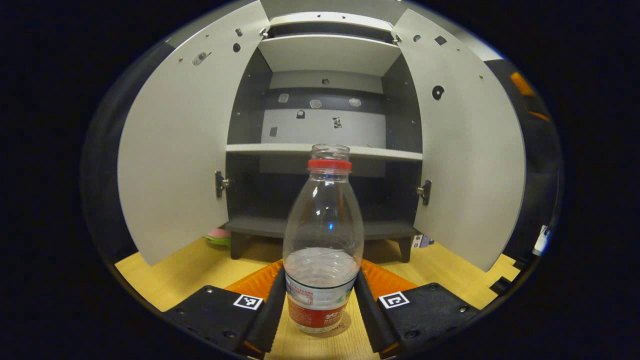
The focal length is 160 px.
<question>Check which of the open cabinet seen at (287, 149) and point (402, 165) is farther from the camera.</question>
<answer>Point (402, 165).</answer>
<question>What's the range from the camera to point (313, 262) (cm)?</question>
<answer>8.9 cm.</answer>
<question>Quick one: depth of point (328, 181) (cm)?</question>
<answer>9.9 cm.</answer>
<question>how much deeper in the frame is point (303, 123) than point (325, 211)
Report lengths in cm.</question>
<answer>49.3 cm.</answer>
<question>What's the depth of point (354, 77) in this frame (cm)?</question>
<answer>54.0 cm.</answer>
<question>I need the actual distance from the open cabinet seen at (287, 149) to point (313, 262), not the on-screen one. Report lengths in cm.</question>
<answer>27.3 cm.</answer>
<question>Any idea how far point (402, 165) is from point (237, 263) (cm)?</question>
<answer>55.9 cm.</answer>
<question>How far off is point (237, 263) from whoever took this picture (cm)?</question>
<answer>32.7 cm.</answer>
